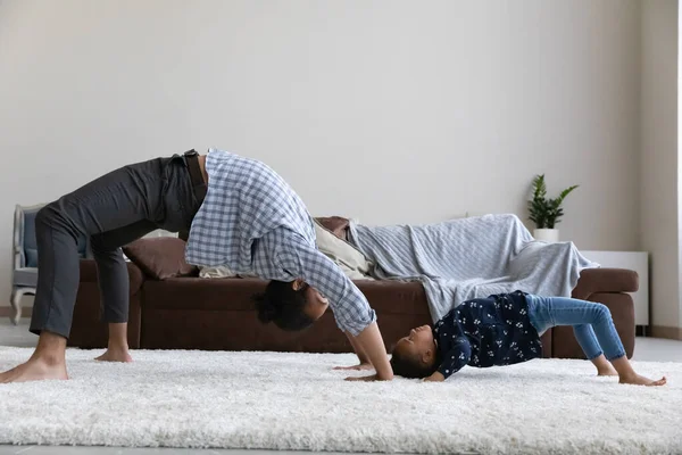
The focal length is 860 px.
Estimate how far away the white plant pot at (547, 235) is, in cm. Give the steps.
Edge pixels: (533, 234), (559, 236)
Physical size ≈ 18.9 cm
Size in pixels = √((559 - 533)² + (236 - 234)²) = 26 px
Depth = focal length · physical size / size in pixels = 860 · 18.9 / 26 = 625.2 cm
